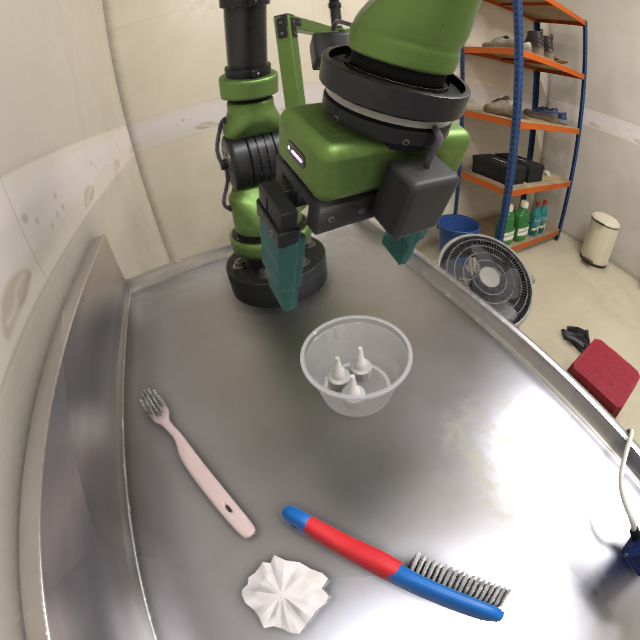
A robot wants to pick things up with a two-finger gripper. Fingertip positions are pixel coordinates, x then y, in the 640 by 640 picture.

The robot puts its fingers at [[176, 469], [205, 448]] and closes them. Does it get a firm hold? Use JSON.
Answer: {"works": true}

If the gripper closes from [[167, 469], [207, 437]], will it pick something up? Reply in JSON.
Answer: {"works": true}

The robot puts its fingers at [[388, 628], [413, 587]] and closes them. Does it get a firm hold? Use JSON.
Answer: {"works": false, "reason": "finger_hits_object"}

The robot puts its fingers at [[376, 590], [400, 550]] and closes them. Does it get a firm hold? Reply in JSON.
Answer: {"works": true}

